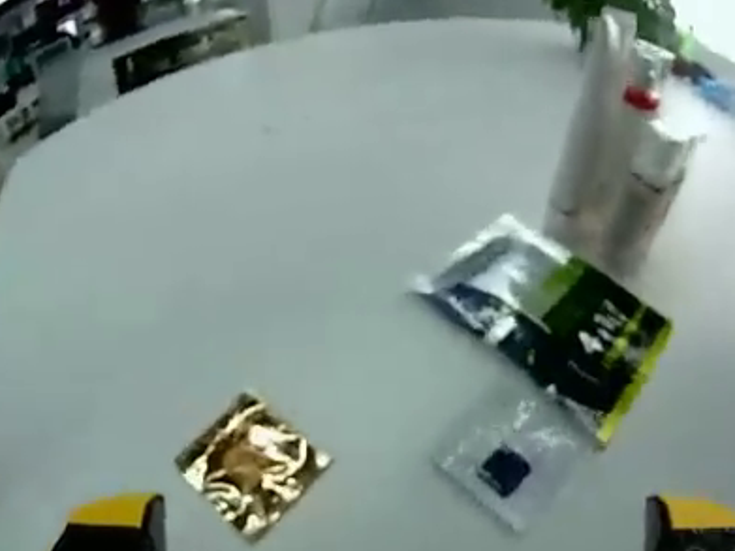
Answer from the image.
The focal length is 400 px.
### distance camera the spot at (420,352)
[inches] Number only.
9.1

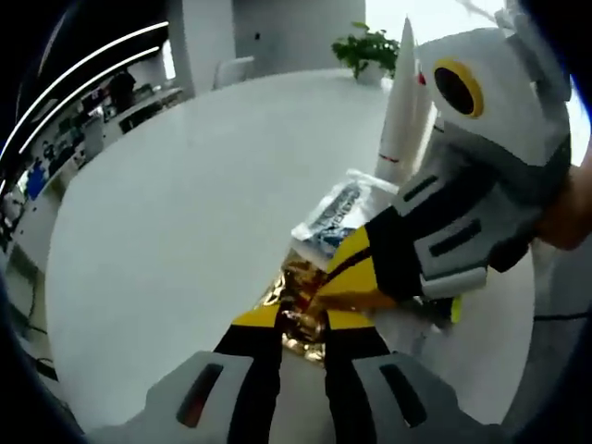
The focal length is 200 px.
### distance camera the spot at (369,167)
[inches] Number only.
9.2

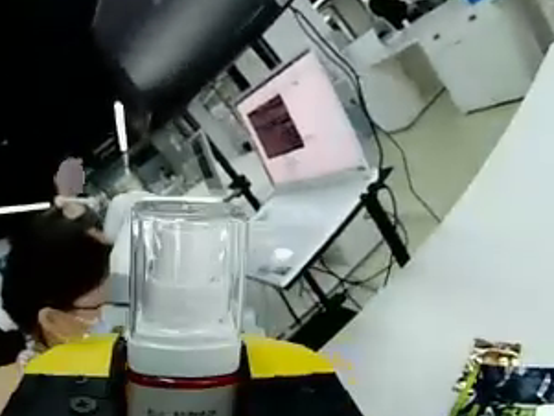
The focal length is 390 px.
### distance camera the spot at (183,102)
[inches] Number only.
31.7

